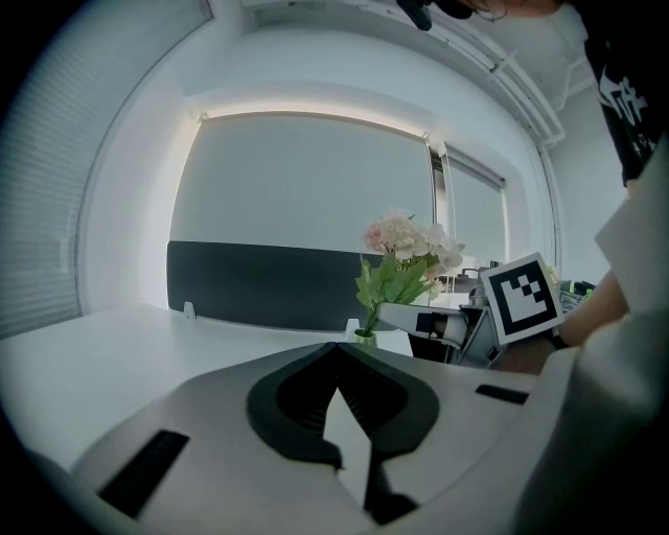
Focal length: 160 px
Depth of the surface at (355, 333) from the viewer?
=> 21.4 centimeters
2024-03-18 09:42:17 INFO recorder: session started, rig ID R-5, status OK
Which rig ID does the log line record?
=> The log line records rig ID R-5.
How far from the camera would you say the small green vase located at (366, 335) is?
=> 20.7 centimeters
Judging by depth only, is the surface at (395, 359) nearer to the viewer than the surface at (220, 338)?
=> Yes
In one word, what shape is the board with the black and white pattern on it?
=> Square
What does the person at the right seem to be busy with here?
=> Handling a gripper device near flowers
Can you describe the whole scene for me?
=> A fisheye view shows a bright room with a white table, a dark panel along its back edge and a window covered by a pale blind. A bunch of pale flowers with green leaves stands on the table. At the right, a person in a black top reaches in beside a device carrying a black and white marker.
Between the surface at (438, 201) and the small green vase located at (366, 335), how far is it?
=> 95.5 centimeters
